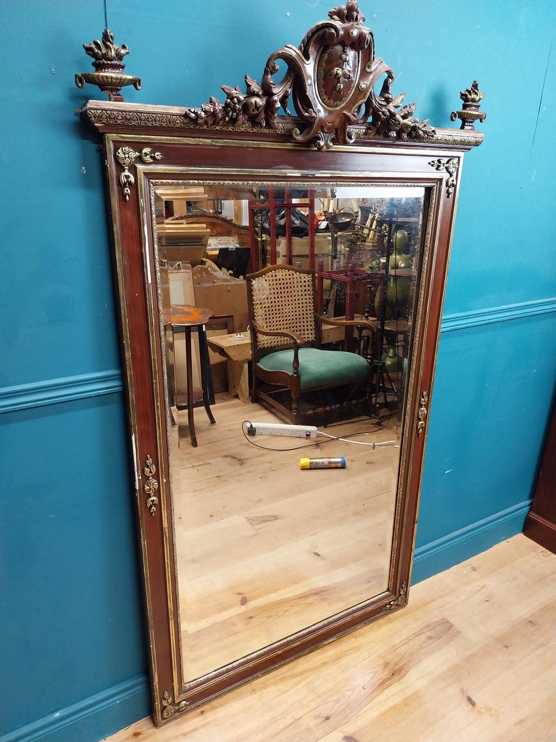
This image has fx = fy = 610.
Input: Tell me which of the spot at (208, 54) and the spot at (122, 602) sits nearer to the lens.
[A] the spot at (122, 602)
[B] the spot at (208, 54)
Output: B
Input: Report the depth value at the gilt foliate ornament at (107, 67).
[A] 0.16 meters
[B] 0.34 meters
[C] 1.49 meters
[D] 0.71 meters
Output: C
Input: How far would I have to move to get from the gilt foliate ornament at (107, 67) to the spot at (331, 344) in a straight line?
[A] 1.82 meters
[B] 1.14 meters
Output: B
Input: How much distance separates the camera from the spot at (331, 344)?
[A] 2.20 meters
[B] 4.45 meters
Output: A
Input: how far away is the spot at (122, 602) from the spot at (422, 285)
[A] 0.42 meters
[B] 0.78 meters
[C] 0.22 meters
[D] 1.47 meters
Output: D
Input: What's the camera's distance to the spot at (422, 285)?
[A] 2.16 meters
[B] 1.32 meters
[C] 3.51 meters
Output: A
